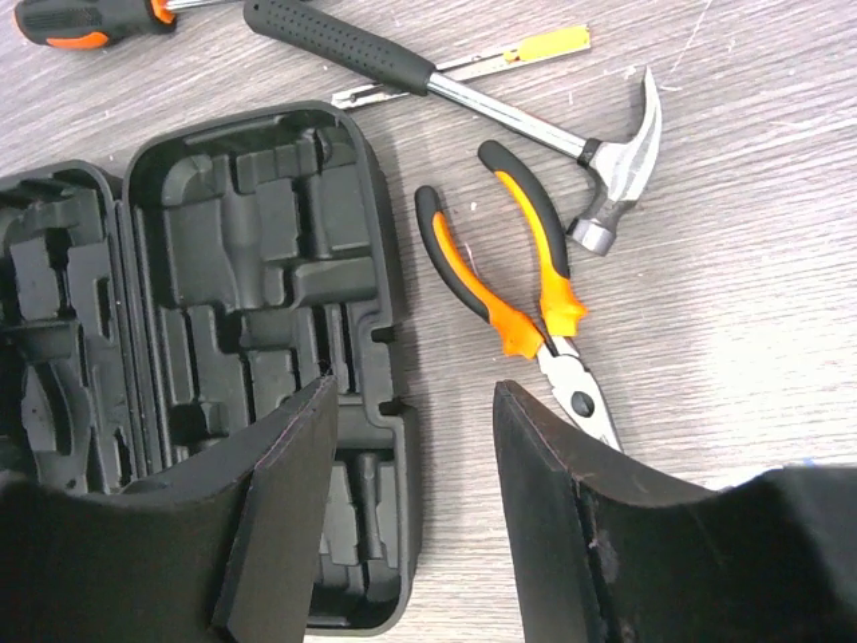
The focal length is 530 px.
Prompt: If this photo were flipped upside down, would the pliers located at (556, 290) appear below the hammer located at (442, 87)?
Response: no

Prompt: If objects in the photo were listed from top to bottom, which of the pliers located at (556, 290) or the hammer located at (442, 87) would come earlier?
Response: the hammer

